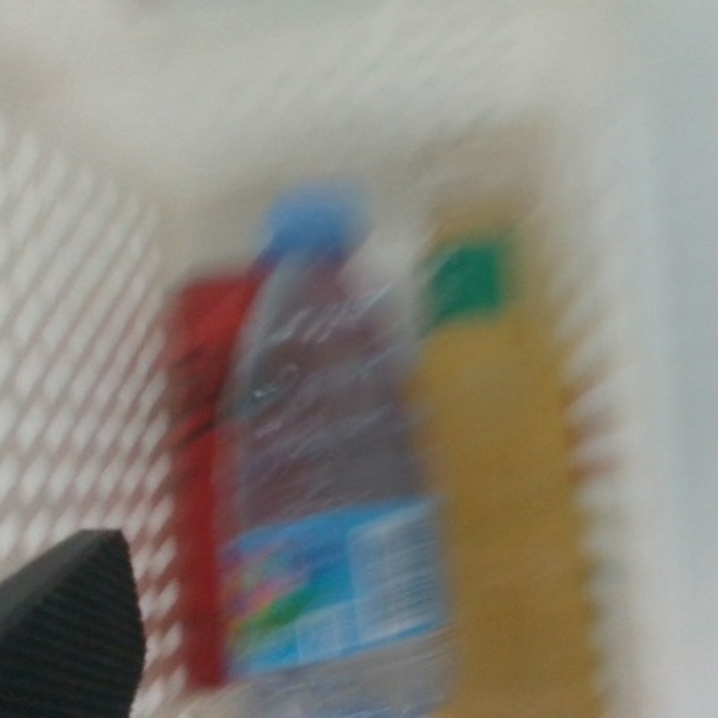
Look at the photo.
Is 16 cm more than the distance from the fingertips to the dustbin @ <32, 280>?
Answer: No
